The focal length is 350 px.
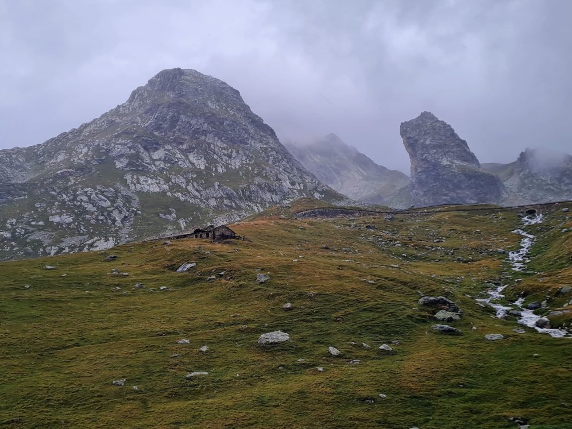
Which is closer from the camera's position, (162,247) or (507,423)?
(507,423)

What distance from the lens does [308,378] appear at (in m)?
27.3

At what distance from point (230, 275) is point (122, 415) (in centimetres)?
3422

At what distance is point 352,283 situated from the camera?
52.0m

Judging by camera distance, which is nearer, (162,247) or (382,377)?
(382,377)

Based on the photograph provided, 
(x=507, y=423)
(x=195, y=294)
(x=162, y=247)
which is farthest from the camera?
(x=162, y=247)

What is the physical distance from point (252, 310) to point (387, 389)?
21357 mm

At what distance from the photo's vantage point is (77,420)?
2201cm

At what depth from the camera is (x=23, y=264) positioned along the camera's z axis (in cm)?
6511

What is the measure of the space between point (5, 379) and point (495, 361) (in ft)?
128

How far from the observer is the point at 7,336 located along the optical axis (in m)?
34.6

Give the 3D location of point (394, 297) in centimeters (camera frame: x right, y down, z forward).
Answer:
(1451, 1124, 4659)

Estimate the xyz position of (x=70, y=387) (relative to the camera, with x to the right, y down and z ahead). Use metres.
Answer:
(-16.26, 13.11, 26.04)

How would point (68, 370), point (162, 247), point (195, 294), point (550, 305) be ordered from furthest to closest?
point (162, 247) > point (195, 294) > point (550, 305) > point (68, 370)

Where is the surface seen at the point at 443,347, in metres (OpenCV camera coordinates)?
(14.79, 12.50, 32.62)

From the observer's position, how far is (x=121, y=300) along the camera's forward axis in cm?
4812

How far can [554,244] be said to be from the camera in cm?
7673

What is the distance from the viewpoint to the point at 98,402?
2435cm

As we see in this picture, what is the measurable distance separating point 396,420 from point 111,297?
42.1 metres

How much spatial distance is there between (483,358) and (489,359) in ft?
1.55

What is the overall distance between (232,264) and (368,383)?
38351 millimetres

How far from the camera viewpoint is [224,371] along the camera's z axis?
2878cm

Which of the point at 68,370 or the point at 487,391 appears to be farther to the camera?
the point at 68,370
